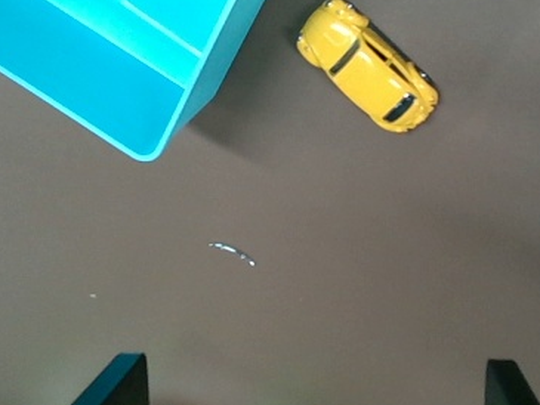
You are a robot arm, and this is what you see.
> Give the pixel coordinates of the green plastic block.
green plastic block not visible
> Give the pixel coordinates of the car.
(369, 84)
